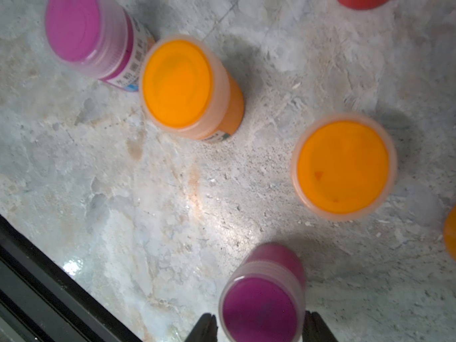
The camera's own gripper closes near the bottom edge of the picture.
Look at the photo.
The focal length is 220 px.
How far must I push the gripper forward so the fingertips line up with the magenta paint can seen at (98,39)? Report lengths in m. 0.044 m
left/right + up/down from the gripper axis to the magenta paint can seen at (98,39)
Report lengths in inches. Left 2.5 in and up 4.0 in
